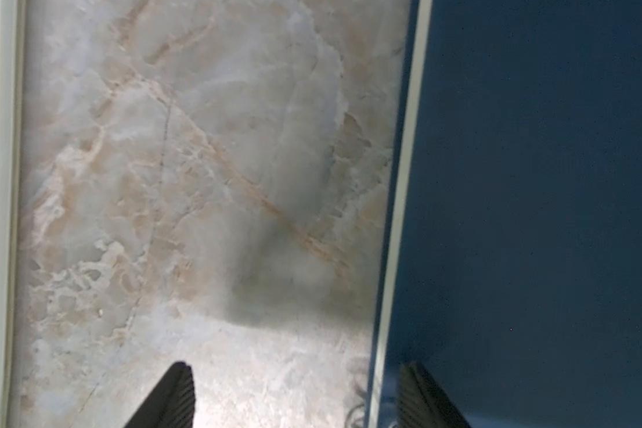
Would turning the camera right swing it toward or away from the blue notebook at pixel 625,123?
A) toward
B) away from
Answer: A) toward
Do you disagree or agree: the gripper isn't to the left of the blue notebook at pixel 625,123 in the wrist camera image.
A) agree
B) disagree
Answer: B) disagree
